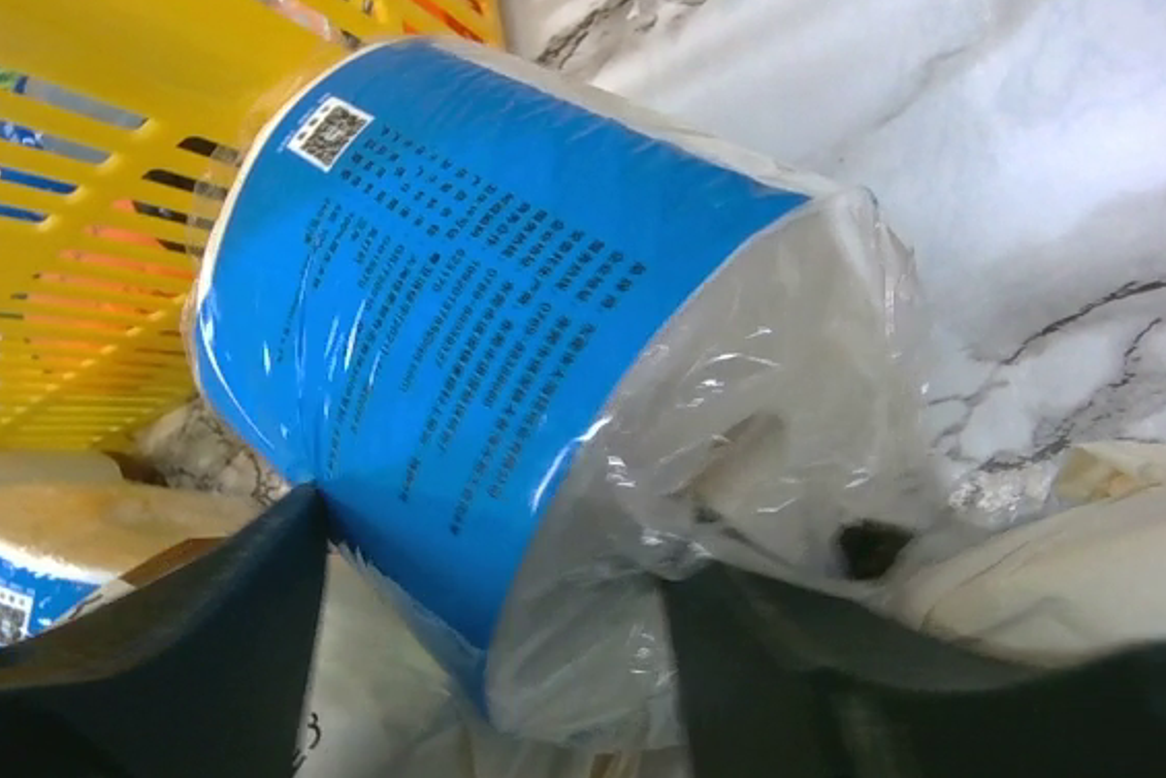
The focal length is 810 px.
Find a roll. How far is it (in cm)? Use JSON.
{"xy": [574, 347], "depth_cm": 10.1}
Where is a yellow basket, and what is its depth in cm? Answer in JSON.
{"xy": [93, 52], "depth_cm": 13.4}
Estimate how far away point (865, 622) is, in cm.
8.5
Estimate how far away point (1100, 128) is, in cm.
15.7
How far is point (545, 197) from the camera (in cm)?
11.5
